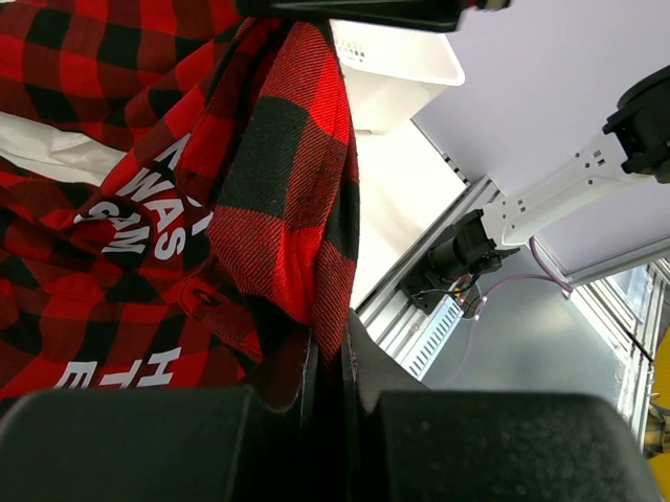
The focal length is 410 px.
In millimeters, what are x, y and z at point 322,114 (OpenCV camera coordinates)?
(-4, -43, 126)

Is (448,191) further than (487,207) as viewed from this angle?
Yes

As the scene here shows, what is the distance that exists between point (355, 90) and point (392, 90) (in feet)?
0.199

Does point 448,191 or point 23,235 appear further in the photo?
point 448,191

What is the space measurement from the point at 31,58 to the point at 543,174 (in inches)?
33.07

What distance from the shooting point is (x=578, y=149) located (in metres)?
0.759

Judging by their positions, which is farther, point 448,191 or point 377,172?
point 448,191

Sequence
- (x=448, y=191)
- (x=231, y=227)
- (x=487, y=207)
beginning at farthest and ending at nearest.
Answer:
(x=448, y=191)
(x=487, y=207)
(x=231, y=227)

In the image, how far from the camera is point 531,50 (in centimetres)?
71.8

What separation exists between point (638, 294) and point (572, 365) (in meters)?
0.426

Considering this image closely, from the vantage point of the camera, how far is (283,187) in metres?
0.117

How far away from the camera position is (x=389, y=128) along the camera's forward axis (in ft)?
2.468

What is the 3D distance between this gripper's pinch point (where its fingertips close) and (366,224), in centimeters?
51.9

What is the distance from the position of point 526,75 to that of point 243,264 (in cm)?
80.4

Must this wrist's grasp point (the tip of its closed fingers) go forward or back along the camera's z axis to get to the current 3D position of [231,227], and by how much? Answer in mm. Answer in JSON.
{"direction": "back", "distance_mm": 33}

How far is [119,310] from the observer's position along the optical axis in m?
0.380

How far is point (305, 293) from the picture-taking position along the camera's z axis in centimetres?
11.5

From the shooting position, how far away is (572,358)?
79.3 cm

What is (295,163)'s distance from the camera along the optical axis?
4.68 inches

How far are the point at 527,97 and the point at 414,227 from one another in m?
0.339

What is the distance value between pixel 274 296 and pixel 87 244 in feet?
1.142

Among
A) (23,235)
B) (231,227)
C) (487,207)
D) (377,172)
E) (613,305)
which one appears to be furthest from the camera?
(613,305)

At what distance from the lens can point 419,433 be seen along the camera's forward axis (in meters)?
0.031

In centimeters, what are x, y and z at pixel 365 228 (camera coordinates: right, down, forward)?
(4.7, -4.2, 65.7)

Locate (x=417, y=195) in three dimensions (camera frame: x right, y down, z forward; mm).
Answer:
(149, -111, 756)

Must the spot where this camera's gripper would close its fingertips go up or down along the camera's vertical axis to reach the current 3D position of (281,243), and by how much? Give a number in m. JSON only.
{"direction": "up", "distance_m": 0.023}

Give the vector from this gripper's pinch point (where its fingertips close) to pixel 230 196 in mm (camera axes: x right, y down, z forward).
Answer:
(-28, -36, -32)
